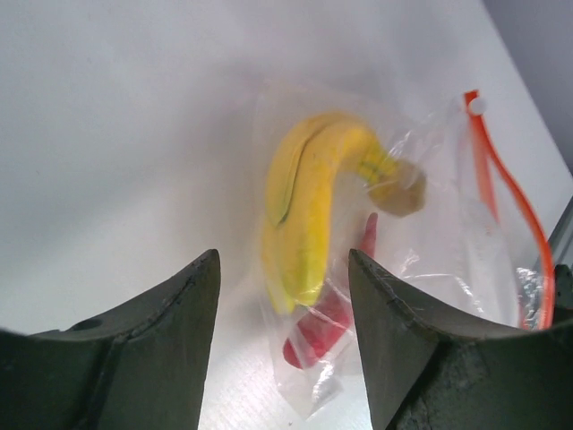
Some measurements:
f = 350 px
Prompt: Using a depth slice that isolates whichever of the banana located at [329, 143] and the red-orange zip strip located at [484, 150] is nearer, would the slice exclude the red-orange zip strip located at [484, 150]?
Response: yes

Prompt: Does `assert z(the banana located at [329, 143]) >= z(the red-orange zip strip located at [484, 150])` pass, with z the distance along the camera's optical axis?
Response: no

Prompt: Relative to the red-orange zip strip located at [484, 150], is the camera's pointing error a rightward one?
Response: no

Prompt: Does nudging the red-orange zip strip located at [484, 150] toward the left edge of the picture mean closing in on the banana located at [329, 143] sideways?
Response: yes

